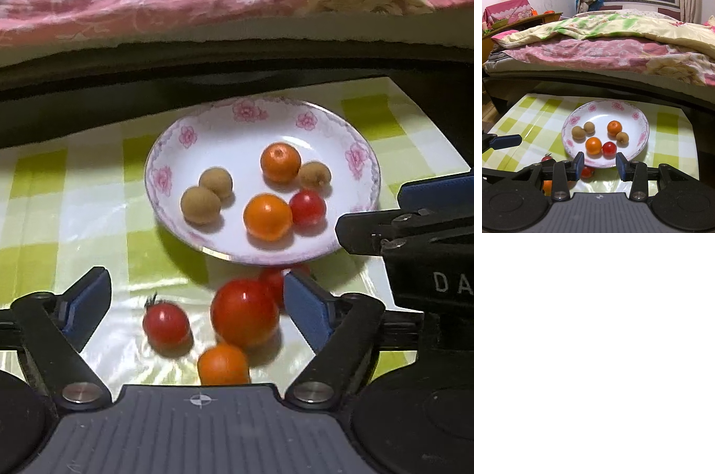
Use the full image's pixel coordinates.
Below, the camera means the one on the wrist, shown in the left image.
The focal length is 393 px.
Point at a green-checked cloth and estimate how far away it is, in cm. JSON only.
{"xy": [18, 210], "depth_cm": 31.8}
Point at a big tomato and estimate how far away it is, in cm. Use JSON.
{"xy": [244, 312], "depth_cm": 20.9}
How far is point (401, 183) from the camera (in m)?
0.311
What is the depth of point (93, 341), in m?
0.233
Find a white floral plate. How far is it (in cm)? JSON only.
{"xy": [359, 157], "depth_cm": 29.8}
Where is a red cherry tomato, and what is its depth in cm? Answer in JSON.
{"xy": [307, 207], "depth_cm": 26.7}
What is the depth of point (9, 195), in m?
0.331
